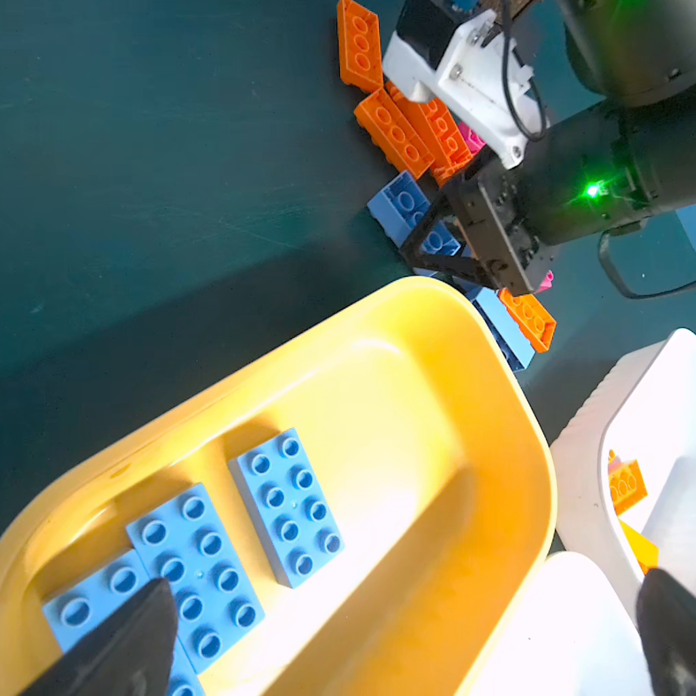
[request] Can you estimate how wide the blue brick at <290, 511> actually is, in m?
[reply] 0.033 metres
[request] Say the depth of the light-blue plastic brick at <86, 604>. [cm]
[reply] 16.8 centimetres
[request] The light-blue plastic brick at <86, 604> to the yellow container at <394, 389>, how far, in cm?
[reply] 17.6 centimetres
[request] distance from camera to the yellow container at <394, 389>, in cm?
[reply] 29.3 centimetres
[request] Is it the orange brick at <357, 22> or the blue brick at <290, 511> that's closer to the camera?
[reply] The blue brick
